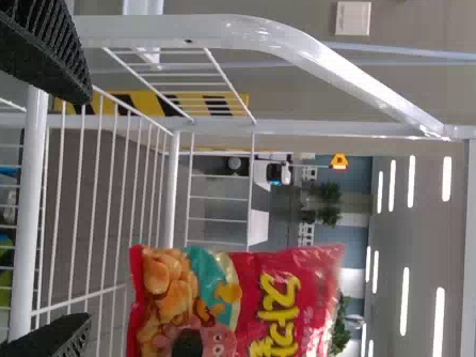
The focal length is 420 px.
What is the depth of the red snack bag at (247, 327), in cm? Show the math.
Physical size ≈ 19.4 cm
Opposite edges: (129, 327), (331, 327)
Size in the image = 331 − 129 = 202 px
Depth = focal length × physical size ÷ size in the image = 420 × 19.4 ÷ 202 = 40.3 cm
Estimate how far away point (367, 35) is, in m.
1.486
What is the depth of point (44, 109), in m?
0.263
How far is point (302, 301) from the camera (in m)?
0.414
